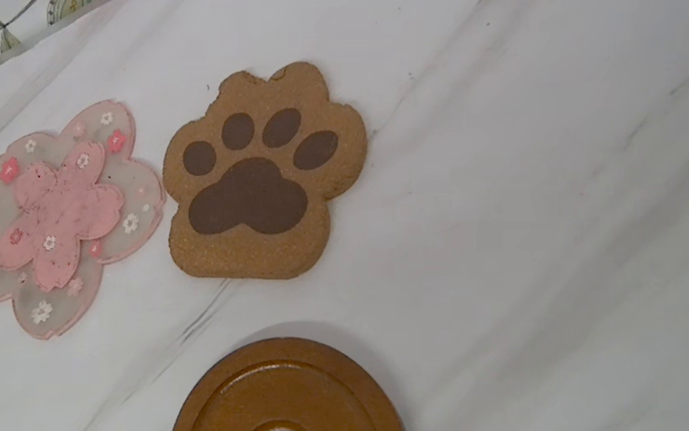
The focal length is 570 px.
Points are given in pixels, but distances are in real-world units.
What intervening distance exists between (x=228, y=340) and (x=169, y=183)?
0.322ft

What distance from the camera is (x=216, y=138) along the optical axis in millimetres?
323

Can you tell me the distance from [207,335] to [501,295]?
13.7cm

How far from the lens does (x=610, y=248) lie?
25.5cm

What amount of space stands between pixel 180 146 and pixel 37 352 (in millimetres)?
143

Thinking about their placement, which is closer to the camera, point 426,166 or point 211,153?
point 426,166

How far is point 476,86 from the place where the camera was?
30.3 cm

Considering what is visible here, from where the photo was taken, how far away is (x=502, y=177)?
27.9 cm

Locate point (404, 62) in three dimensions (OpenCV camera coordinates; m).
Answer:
(0.027, -0.074, 0.320)

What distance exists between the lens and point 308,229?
0.930 ft

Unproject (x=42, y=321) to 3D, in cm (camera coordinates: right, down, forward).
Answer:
(-17.9, 5.8, 30.1)

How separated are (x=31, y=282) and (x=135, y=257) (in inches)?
2.98

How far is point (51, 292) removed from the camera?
1.018ft

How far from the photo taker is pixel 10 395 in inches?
11.37

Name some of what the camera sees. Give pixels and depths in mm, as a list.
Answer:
- paw coaster (262,171): 305 mm

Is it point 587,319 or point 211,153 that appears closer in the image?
point 587,319

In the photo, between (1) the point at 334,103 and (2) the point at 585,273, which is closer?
(2) the point at 585,273

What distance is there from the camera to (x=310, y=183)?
0.966 feet
